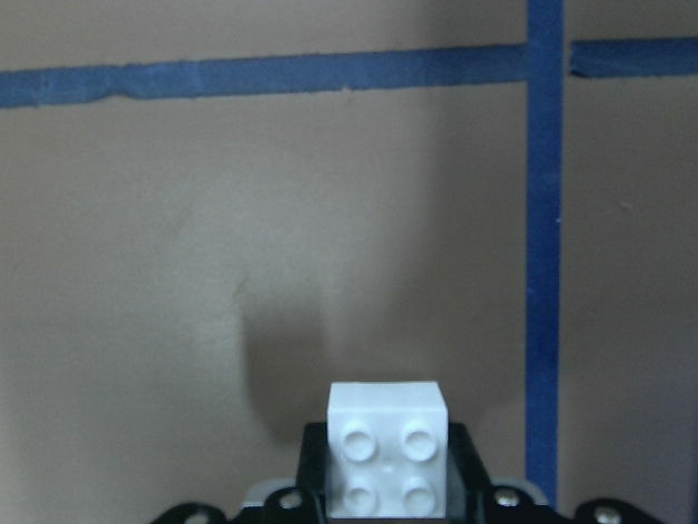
[request] What is the depth value of point column 493, row 493 in metres? Reply in plain English.
[reply] Somewhere near 0.111 meters.
[request] What is the distance between the camera and point column 226, row 335 in metres? Reply in plain English.
[reply] The camera is 0.167 meters from point column 226, row 335.
[request] Distance of point column 634, row 340 from the lens in metres? Reply in plain English.
[reply] Its depth is about 0.163 meters.
[request] Point column 416, row 250 is how far from the camera in metres? Reply in plain English.
[reply] I'd say 0.162 meters.
[request] How far away does point column 170, row 172 sit from the point where this was shot in metres? Reply in plain English.
[reply] Around 0.160 meters.
[request] Is point column 628, row 271 less than 0.24 meters out from the lens? True or false?
[reply] true
[request] Let me know the depth of point column 33, row 487. In metres, please. Reply in plain English.
[reply] I'd estimate 0.176 meters.
